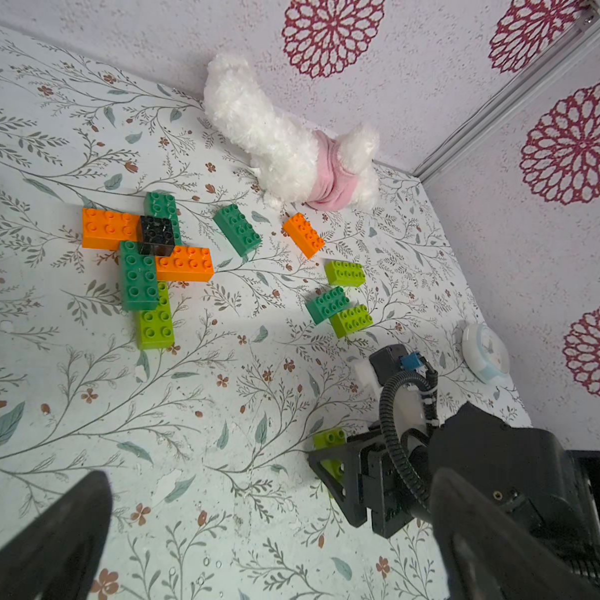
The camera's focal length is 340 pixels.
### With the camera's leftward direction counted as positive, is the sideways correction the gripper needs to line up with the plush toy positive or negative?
negative

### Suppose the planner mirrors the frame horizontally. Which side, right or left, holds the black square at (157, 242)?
right

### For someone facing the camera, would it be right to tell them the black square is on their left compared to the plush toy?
no

